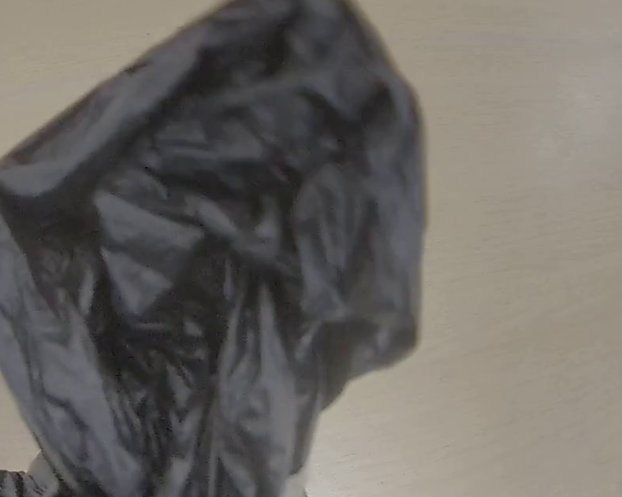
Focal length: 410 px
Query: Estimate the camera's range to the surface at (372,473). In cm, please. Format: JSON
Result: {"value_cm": 17.4}
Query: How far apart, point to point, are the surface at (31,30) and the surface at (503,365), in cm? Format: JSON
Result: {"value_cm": 34.9}
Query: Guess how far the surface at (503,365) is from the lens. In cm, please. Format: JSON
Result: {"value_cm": 20.5}
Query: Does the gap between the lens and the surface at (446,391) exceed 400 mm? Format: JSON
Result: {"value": false}
